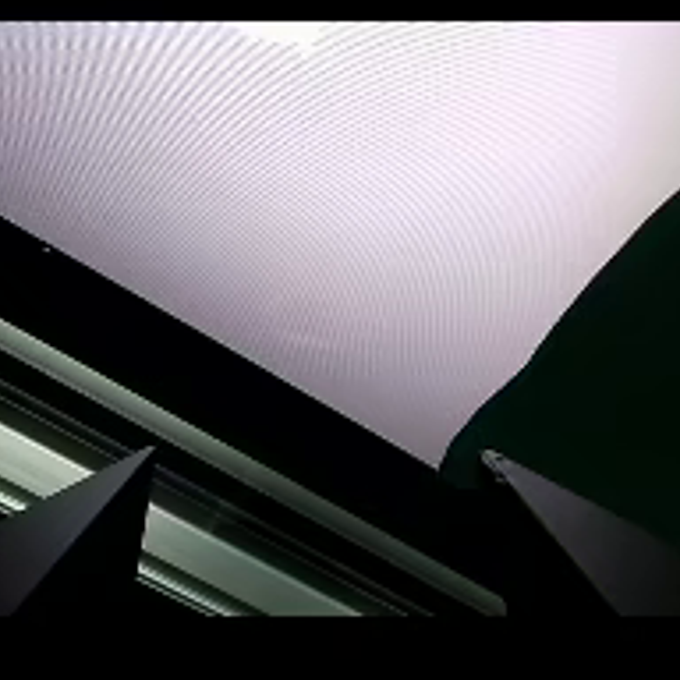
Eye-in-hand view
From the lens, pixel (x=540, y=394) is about 0.316 metres away.
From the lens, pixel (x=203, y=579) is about 0.379 metres away.
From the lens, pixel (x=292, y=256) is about 0.311 metres away.
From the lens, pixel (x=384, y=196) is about 0.292 metres away.
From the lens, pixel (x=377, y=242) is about 0.303 metres away.
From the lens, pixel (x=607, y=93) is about 0.271 metres away.
